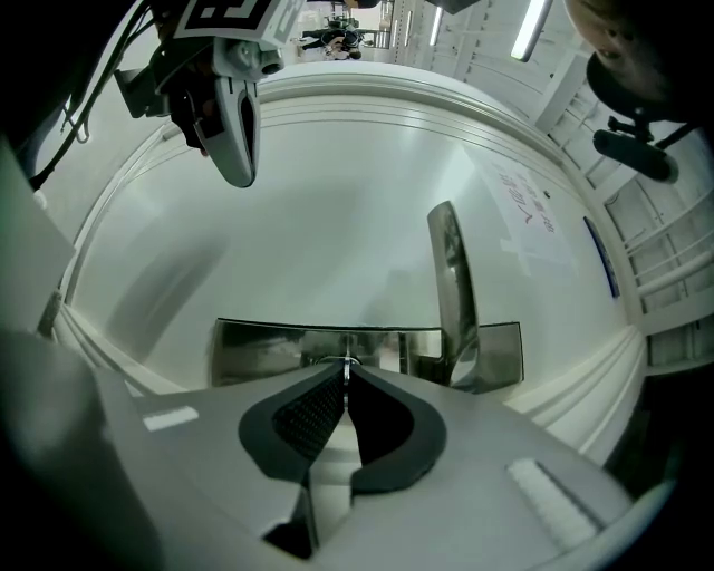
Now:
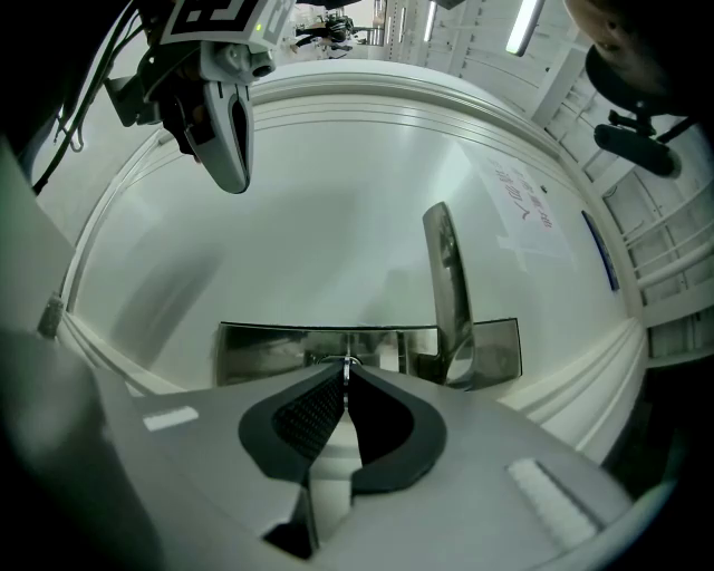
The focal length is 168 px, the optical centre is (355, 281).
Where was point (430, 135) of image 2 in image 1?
[434, 137]
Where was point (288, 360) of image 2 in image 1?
[286, 360]
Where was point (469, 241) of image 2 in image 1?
[473, 242]
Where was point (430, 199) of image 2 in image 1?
[433, 199]
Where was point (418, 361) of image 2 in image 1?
[420, 364]
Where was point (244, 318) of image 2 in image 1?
[242, 315]
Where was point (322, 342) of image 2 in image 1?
[320, 344]
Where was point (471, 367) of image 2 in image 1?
[473, 370]
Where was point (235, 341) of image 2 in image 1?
[232, 339]
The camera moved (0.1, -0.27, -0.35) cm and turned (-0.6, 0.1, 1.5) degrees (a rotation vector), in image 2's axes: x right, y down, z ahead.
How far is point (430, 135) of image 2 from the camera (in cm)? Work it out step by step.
In image 1: (434, 137)
Lens distortion: too large to triangulate
Depth by eye ≈ 28.6 cm
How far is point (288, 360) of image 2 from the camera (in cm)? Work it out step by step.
In image 1: (286, 360)
Lens distortion: too large to triangulate
Depth by eye ≈ 13.4 cm
